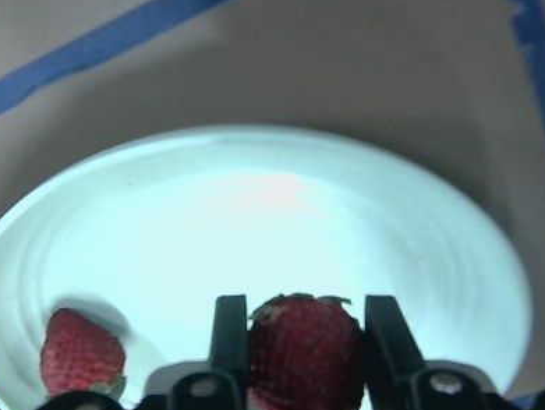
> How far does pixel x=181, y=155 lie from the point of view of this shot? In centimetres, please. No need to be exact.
I'd say 19 centimetres.
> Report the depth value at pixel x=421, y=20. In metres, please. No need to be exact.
0.18 metres or so.
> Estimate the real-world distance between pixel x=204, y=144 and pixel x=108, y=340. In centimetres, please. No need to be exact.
My estimate is 11 centimetres.
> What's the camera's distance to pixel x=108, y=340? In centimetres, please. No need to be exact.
I'd say 25 centimetres.
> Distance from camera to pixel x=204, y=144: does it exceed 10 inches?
No.
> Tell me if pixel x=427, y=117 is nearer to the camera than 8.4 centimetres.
No.
